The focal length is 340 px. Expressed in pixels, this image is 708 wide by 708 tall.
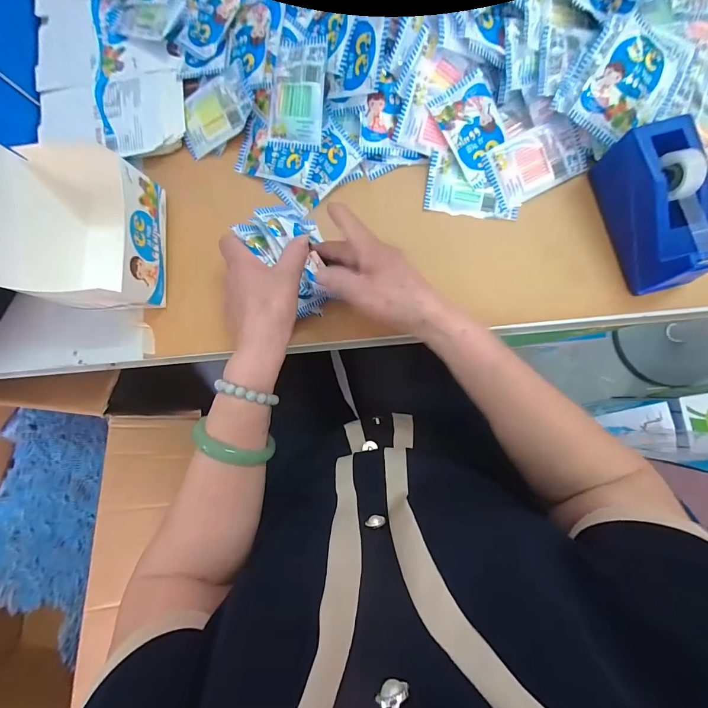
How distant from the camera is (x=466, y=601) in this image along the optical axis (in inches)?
8.19

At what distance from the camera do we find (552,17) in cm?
34.8

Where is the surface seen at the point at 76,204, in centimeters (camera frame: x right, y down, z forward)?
(-31.6, -17.0, 39.0)

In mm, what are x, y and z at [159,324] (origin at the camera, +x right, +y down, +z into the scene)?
(-226, -34, 399)

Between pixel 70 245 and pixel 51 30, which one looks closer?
pixel 70 245

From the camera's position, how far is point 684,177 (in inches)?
12.18

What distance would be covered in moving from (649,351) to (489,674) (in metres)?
1.099

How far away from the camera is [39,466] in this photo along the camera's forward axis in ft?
2.191

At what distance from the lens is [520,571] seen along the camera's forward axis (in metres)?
0.225

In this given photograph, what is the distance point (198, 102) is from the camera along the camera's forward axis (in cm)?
40.9

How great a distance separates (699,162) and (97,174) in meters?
0.622

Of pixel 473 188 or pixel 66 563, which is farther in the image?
pixel 66 563

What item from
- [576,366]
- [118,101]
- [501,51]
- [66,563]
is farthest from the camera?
[576,366]

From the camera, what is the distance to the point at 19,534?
2.144 ft

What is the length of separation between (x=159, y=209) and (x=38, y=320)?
8.43 inches

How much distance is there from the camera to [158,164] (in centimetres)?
42.3

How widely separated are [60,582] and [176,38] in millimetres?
906

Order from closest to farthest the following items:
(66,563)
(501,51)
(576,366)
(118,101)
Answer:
(501,51)
(118,101)
(66,563)
(576,366)

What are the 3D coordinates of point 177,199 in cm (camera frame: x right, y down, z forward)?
(-20.9, -18.3, 40.8)

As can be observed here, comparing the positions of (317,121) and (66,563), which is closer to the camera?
(317,121)

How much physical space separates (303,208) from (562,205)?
0.305 m

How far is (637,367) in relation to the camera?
0.971 metres

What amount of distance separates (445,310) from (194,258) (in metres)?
0.315
